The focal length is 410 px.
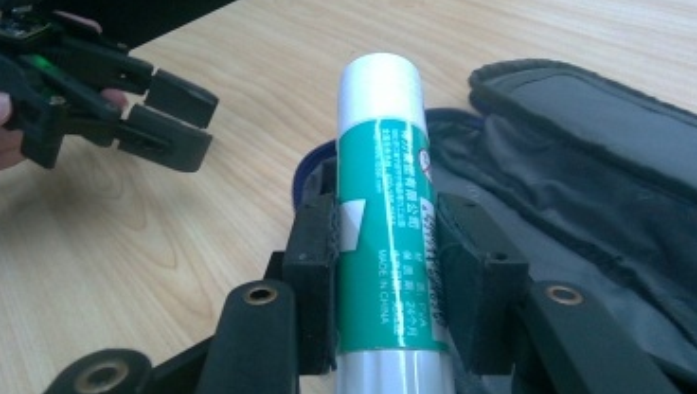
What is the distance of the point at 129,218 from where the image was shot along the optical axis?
0.807 ft

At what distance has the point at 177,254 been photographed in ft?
0.735

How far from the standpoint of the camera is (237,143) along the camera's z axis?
0.924ft

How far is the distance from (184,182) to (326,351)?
215 millimetres

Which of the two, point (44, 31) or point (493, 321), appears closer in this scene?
point (493, 321)

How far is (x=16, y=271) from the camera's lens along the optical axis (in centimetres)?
22.9

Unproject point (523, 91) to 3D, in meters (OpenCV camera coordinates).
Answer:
(0.099, -0.060, 0.233)

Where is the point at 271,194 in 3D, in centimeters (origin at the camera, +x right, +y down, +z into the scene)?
(-4.6, -0.2, 24.6)

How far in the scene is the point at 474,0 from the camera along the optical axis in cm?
37.9

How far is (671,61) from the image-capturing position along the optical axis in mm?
287

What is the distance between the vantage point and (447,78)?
0.303 metres

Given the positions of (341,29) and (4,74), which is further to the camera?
(341,29)

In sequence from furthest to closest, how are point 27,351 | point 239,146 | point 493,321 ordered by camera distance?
point 239,146 > point 27,351 > point 493,321

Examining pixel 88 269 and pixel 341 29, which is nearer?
pixel 88 269

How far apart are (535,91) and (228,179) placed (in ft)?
0.625

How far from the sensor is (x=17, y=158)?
22.3 cm

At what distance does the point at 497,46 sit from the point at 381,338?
0.306 m

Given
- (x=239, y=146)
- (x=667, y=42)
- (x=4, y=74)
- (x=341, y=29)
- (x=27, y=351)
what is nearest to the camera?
(x=4, y=74)

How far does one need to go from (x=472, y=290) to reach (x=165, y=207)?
22.0cm

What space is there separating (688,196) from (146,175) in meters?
0.291

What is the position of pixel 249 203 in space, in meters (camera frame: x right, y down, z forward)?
(-0.059, 0.004, 0.243)

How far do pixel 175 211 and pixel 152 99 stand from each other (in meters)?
0.073

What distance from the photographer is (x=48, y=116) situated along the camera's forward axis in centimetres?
16.8
